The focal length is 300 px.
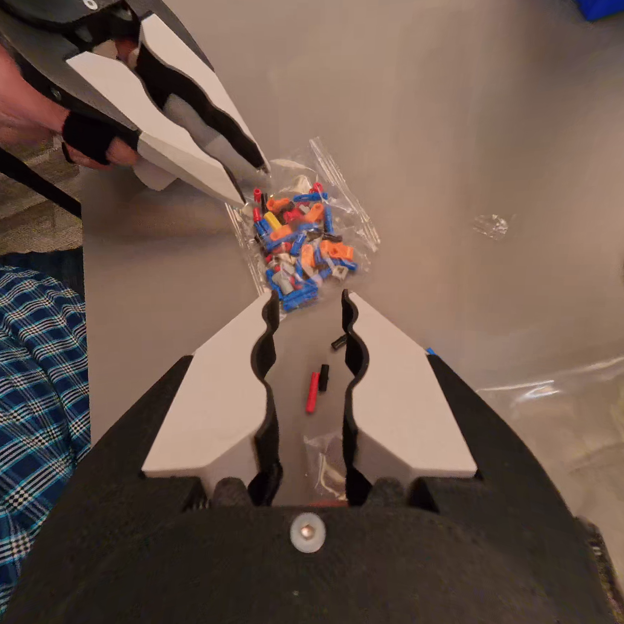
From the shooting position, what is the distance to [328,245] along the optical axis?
20.2 cm

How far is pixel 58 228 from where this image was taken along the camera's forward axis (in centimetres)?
125.3

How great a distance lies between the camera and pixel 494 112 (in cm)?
21.5

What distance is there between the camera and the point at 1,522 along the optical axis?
0.501 feet

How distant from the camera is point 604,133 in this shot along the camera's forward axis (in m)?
0.20

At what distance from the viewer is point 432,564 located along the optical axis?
0.04m

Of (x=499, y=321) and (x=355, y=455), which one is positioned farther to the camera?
(x=499, y=321)

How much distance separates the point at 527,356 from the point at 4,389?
1.041 feet

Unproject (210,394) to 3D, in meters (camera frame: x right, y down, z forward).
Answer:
(-0.026, 0.022, 0.079)

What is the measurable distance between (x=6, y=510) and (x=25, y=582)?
17.7 cm

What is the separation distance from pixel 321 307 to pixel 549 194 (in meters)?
0.16

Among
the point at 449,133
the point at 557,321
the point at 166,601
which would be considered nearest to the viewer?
the point at 166,601

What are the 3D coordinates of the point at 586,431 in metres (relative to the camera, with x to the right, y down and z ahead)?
(0.141, 0.062, 0.153)

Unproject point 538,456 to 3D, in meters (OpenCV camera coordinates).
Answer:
(0.118, 0.075, 0.154)

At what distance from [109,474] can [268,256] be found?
0.17 m

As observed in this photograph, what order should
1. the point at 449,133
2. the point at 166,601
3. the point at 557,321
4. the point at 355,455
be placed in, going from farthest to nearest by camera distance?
1. the point at 449,133
2. the point at 557,321
3. the point at 355,455
4. the point at 166,601

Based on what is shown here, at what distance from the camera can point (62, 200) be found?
60.9 cm

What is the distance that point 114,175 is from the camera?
26.9 centimetres

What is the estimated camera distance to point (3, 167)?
1.663 feet

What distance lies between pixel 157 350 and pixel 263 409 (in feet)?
0.56

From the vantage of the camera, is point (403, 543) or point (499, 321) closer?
point (403, 543)

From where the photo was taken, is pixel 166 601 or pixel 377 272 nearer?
pixel 166 601

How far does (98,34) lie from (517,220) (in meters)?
0.26
